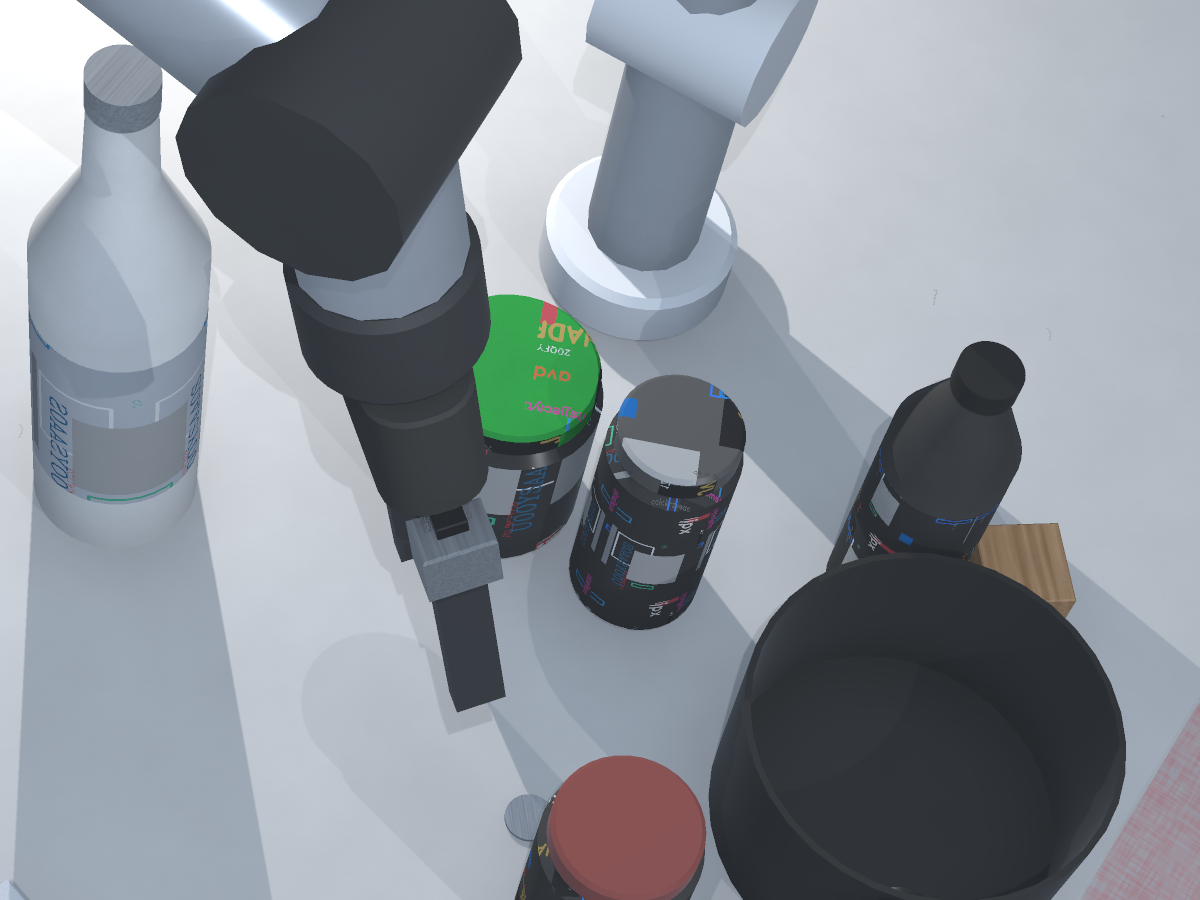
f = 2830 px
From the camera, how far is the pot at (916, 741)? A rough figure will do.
1.3 meters.
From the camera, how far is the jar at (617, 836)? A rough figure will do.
1.2 meters.
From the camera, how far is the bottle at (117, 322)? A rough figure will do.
1.2 meters.
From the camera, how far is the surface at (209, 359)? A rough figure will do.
1.4 meters.
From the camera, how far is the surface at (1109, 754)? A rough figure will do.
1.2 meters.
